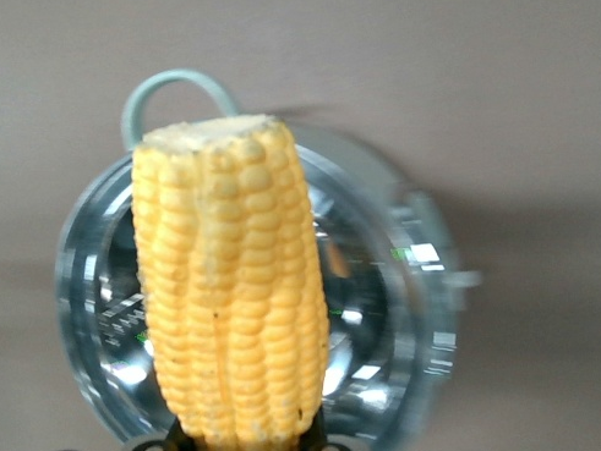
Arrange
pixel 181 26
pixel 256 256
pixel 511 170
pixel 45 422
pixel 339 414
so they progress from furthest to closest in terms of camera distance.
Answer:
pixel 45 422
pixel 181 26
pixel 511 170
pixel 339 414
pixel 256 256

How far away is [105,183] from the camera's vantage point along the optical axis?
0.300m

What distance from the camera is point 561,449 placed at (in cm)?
37.1

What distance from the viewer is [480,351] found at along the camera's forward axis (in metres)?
0.372

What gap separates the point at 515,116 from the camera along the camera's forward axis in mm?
335

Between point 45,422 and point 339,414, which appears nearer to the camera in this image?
point 339,414

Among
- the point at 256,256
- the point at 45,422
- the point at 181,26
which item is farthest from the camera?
the point at 45,422

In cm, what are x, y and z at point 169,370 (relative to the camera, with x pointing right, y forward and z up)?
(-3.5, 12.3, -3.9)

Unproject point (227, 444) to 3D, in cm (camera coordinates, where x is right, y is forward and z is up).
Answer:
(-2.0, 12.8, -6.1)

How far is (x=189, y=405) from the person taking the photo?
0.413 feet

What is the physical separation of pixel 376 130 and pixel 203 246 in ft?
0.896

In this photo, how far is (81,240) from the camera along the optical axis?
31.6cm

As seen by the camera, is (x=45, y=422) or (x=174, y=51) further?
(x=45, y=422)

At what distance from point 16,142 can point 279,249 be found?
0.428 m

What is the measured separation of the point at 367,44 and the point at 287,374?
0.946 ft

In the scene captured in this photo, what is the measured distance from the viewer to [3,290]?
481 mm

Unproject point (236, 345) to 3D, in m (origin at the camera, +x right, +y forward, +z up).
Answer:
(-0.016, 0.117, -0.030)

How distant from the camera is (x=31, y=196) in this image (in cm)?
44.9

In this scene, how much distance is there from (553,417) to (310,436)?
12.83 inches

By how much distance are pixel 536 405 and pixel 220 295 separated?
35.1 centimetres

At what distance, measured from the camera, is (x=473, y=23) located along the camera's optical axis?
1.085 feet

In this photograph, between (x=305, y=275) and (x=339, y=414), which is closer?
(x=305, y=275)

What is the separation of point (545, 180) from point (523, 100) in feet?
0.189
